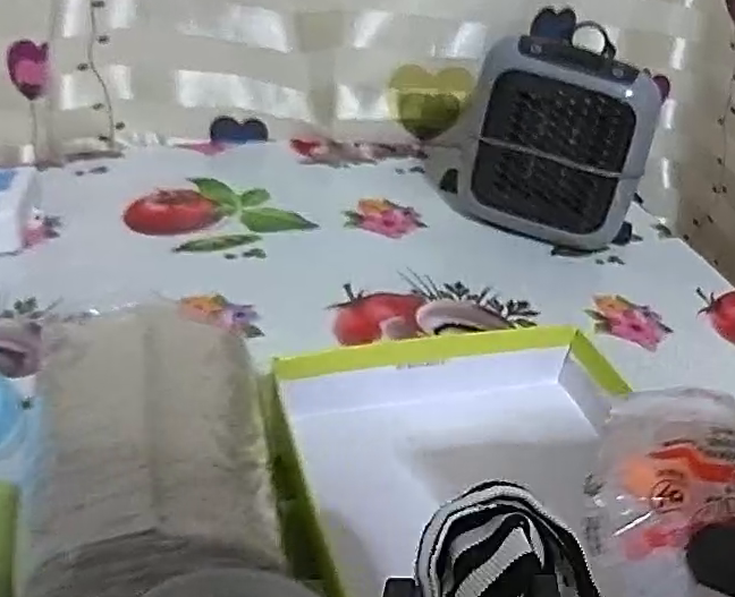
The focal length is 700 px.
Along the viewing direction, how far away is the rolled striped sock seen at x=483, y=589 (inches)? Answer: around 4.1in
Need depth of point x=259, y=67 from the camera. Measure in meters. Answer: around 0.505m
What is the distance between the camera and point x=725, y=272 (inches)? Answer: around 23.5in
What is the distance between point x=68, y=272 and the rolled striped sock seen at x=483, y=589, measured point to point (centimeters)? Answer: around 34.7cm
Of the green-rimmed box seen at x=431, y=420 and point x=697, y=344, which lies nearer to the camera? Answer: the green-rimmed box seen at x=431, y=420
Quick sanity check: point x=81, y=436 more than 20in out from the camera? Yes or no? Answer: no
